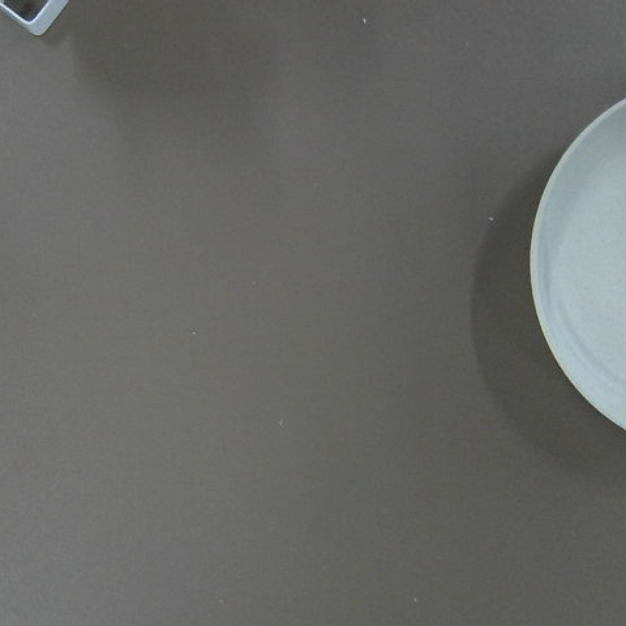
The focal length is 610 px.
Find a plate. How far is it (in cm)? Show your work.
Pixel: (597, 247)
Opposite edges: (598, 118), (598, 410)
Size in the image = 410 - 118 = 292 px
True size ~ 15.0 cm
Distance = focal length * true size / size in the image = 610 * 15.0 / 292 = 31.3 cm
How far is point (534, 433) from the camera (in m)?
0.339
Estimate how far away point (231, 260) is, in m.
0.343
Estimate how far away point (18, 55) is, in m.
0.346
